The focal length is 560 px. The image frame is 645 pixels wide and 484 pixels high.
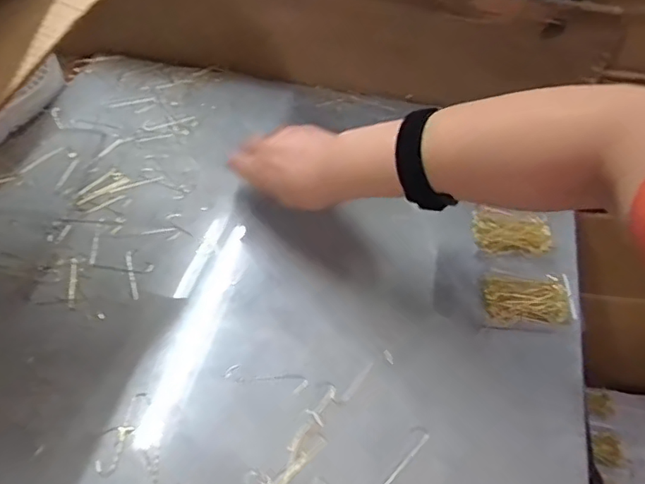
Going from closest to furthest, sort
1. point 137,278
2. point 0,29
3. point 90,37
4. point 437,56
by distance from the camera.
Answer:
1. point 0,29
2. point 137,278
3. point 437,56
4. point 90,37

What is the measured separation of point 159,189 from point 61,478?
0.966 feet

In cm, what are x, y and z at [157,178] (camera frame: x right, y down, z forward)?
(-17.6, -6.8, 60.4)

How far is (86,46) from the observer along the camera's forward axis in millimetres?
764

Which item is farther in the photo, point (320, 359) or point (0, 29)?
point (320, 359)

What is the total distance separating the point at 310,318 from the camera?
19.29 inches

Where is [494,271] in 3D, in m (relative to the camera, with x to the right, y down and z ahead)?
(0.155, 0.027, 0.510)

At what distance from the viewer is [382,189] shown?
43.4 centimetres

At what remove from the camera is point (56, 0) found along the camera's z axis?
404 millimetres

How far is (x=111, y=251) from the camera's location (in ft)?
1.75

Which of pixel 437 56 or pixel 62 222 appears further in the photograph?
pixel 437 56

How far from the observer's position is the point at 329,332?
1.580ft

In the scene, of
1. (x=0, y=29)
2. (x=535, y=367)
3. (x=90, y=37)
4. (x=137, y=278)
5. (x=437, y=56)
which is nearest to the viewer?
(x=0, y=29)

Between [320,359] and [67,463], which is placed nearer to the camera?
[67,463]

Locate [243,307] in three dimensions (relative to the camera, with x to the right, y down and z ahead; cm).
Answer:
(-6.9, 5.8, 49.4)

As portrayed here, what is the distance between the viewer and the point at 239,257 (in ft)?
1.73

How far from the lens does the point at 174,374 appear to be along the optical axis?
45.2 cm

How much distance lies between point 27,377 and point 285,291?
0.22 m

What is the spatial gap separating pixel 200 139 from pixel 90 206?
0.482 feet

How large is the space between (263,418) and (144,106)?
1.403 feet

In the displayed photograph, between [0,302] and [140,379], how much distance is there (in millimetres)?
156

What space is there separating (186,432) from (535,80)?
518mm

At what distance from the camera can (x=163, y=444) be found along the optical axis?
415 millimetres
